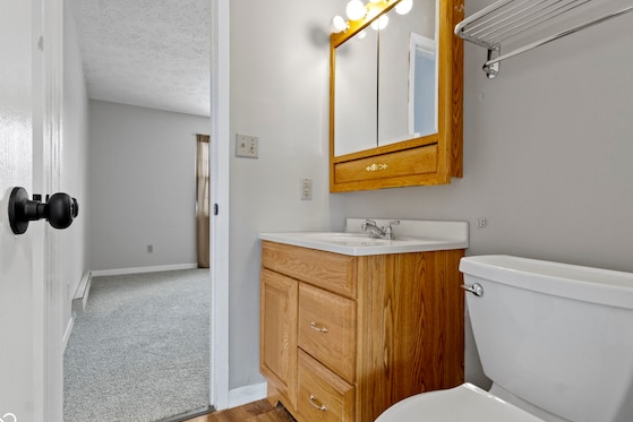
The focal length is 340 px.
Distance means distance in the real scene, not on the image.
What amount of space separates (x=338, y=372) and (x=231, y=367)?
2.39 feet

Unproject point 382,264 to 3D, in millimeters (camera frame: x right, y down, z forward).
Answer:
(216, 173, 1116)

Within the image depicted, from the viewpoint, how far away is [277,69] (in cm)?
178

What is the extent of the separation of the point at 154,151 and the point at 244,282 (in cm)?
408

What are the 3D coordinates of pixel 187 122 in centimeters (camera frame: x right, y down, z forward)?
(-197, -136, 534)

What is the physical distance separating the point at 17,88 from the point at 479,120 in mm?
1331

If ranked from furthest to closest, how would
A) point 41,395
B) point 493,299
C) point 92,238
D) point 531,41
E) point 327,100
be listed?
point 92,238 > point 327,100 > point 531,41 > point 493,299 > point 41,395

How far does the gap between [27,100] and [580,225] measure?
1322 mm

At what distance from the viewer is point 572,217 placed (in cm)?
102

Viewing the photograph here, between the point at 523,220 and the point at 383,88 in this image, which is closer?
the point at 523,220

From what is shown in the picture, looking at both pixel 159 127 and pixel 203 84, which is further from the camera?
pixel 159 127

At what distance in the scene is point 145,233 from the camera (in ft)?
16.4

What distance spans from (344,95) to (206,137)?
4.09 meters

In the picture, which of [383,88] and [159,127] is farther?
[159,127]

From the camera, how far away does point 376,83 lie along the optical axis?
170cm

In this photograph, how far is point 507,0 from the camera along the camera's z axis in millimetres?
948

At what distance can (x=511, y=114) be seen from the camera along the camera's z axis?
1.19 m

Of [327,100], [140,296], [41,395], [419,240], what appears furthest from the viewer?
[140,296]

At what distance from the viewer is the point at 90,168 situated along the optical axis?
4.59 m

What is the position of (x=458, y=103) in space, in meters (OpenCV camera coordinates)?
(0.55, -0.41, 1.29)

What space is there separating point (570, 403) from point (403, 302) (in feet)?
1.62

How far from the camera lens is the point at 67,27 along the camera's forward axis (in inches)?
93.9

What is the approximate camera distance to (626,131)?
2.97 feet
